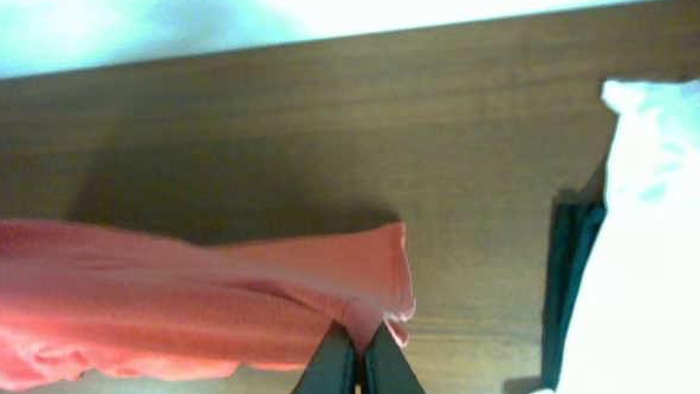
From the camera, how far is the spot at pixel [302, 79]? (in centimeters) 56.1 centimeters.
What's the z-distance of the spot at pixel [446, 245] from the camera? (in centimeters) 46.4 centimeters.
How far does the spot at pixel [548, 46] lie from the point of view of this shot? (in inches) 19.4 inches.
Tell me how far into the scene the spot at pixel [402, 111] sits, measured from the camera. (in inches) 20.3 inches.
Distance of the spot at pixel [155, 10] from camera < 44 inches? Yep.
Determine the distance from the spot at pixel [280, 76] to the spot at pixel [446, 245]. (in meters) 0.340 meters.
